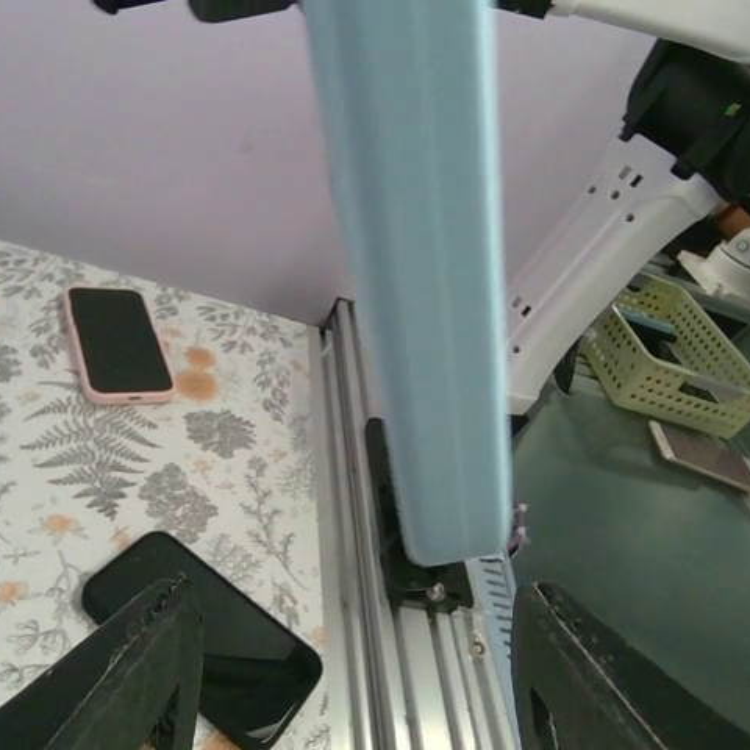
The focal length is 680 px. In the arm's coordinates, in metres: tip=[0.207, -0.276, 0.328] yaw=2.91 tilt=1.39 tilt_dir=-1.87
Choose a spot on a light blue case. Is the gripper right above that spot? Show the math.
Light blue case: pixel (400, 50)
Where the gripper would land: (359, 617)
Gap right in the picture ≈ -0.023 m (as if seen from straight overhead; perspective puts the point's pixel right of the landing spot)
Gap up in the picture ≈ -0.003 m
Picture right, in the arm's axes = (cos(yaw), sin(yaw)) = (cos(2.91), sin(2.91)) = (-0.973, 0.230)
Picture up, in the arm's axes = (-sin(yaw), cos(yaw)) = (-0.230, -0.973)
Move = gap right * picture right + gap up * picture up = -0.023 * (-0.973, 0.230) + (-0.003) * (-0.230, -0.973) = (0.023, -0.002) m
Target = tip + move = (0.207, -0.276) + (0.023, -0.002) = (0.230, -0.278) m
Length of the move = sqrt(0.023^2 + (-0.002)^2) = 0.023 m
Lined up (within 0.02 m)? 0.023 >= 0.02, so no
